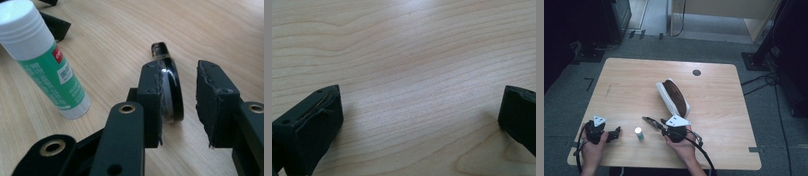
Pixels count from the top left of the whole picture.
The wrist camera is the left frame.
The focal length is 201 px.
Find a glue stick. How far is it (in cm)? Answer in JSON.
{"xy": [37, 53], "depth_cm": 11.6}
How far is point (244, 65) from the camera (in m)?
0.195
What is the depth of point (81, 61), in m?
0.215
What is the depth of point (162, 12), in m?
0.270
